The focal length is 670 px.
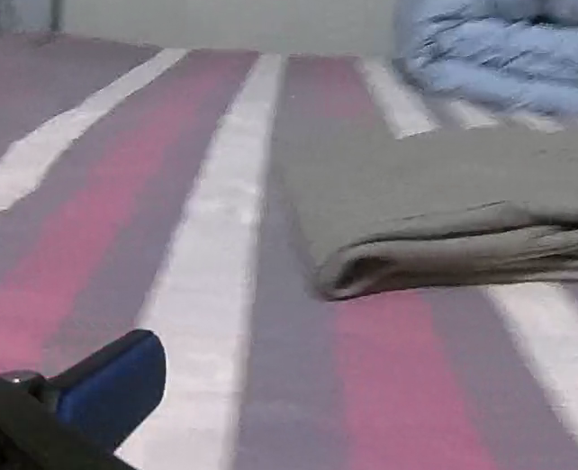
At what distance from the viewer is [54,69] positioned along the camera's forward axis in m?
1.025

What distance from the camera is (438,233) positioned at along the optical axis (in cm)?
40.8

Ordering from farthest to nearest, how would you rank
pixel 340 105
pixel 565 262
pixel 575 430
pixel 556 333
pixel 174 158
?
pixel 340 105 → pixel 174 158 → pixel 565 262 → pixel 556 333 → pixel 575 430

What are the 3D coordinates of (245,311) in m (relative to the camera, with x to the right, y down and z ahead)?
(-0.025, 0.043, 0.375)

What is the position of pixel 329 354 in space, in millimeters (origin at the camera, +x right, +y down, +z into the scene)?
(20, 61, 341)

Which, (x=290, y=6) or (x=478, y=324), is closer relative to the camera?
(x=478, y=324)

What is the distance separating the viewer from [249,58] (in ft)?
4.233

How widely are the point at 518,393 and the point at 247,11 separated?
168.9 centimetres

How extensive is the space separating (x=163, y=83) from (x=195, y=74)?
4.25 inches

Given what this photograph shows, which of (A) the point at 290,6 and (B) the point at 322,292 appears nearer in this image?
(B) the point at 322,292

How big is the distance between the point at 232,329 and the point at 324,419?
8.4 cm

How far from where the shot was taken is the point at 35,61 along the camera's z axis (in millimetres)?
1087

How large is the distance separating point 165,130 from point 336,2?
1.255m

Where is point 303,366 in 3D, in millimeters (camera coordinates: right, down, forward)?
(6, 65, 329)

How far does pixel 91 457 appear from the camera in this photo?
0.078 metres

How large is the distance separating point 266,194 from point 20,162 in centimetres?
24.3

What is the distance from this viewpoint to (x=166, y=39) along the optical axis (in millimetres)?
1841

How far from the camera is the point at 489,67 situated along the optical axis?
3.336ft

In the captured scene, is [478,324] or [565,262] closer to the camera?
[478,324]

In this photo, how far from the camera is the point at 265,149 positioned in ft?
2.253

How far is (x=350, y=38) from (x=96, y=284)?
5.330 feet

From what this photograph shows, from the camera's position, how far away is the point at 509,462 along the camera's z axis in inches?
10.47

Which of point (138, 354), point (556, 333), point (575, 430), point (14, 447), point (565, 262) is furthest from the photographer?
point (565, 262)
